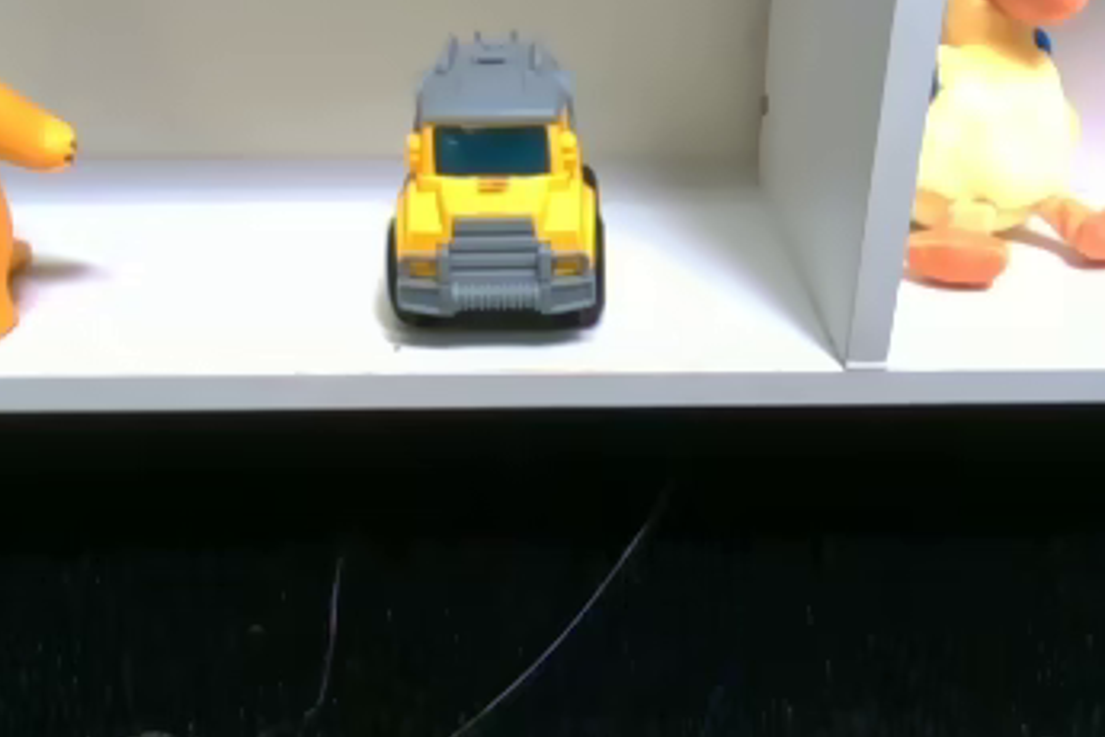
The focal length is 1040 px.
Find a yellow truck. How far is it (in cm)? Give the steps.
Location: (494, 190)
Edges: (405, 181), (594, 181)
Size in pixels = 594 - 405 = 189 px
True size ≈ 5.2 cm
Depth = focal length * true size / size in pixels = 1040 * 5.2 / 189 = 28.6 cm
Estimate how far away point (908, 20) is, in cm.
25.3
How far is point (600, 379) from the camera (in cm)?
29.1
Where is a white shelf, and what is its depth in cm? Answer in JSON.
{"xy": [270, 350], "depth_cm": 29.7}
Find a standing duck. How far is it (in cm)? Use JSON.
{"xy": [1007, 110], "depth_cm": 33.6}
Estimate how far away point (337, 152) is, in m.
0.443
